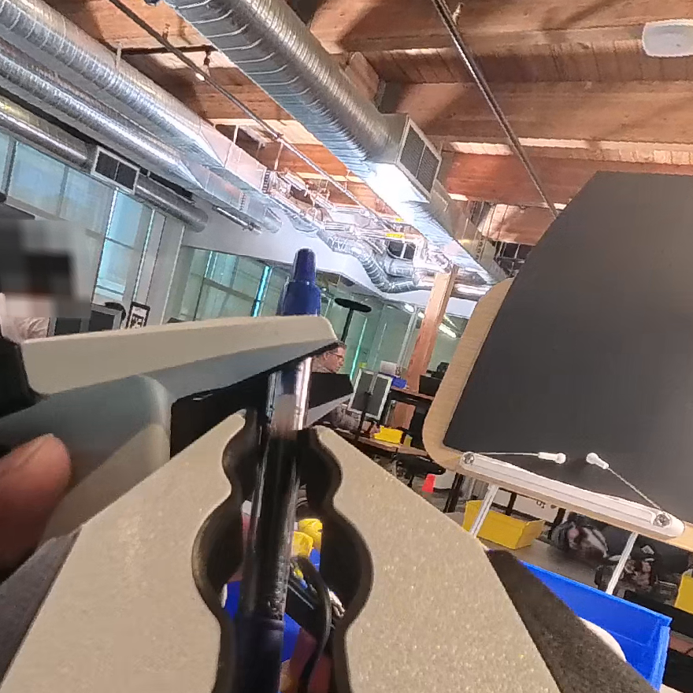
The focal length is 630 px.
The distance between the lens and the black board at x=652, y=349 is 67.7 cm.
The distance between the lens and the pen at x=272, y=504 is 13.0 cm.
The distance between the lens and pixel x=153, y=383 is 12.9 cm.
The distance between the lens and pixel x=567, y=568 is 192.2 cm.
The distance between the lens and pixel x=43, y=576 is 7.8 cm.
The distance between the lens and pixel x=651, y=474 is 60.7 cm.
